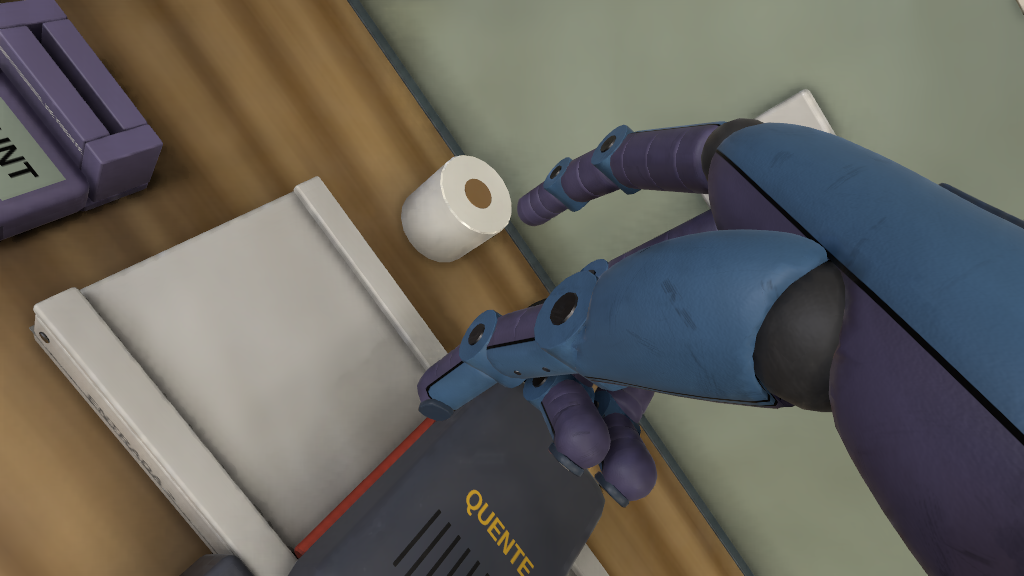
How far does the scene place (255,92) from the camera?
1.253 feet

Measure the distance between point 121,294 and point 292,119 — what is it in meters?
0.178

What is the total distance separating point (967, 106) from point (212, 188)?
409 mm

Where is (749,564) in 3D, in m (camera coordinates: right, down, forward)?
(0.221, 0.257, 0.541)

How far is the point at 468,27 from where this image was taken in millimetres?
426

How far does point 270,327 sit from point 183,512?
94 millimetres

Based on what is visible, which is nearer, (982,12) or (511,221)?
(982,12)

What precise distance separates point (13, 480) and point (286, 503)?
112 millimetres

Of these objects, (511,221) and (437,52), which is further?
(511,221)

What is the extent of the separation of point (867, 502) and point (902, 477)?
456 millimetres

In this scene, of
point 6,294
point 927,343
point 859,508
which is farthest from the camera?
point 859,508

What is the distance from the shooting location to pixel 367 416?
1.033 feet

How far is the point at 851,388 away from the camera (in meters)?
0.072

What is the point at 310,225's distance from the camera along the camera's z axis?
331 mm

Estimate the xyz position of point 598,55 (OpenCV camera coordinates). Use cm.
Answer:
(5.7, -15.3, 38.2)

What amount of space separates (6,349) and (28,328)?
0.012 m

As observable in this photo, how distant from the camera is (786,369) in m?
0.082

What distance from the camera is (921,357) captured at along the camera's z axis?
2.56 inches

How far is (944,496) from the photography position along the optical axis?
0.198 ft

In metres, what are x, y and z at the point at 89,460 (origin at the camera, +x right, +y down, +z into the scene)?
(-0.194, 0.079, 0.267)

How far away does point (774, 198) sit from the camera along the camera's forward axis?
9.8 centimetres

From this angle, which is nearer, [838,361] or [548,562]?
[838,361]

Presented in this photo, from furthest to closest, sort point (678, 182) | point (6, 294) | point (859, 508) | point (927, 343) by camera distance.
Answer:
point (859, 508), point (6, 294), point (678, 182), point (927, 343)
